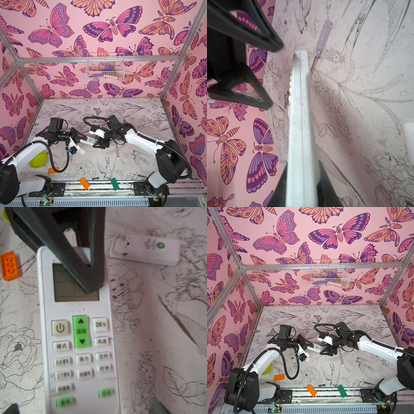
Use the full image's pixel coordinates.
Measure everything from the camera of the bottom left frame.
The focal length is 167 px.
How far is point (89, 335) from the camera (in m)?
0.122
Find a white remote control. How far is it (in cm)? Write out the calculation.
Pixel: (77, 353)
Edges: (43, 358), (114, 352)
Apparent size = √((114 - 43)² + (358 - 352)²) = 71 px
Real size ≈ 5.2 cm
Distance from the camera = focal length × real size / apparent size = 167 × 5.2 / 71 = 12.2 cm
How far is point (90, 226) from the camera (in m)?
0.125
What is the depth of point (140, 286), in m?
0.309
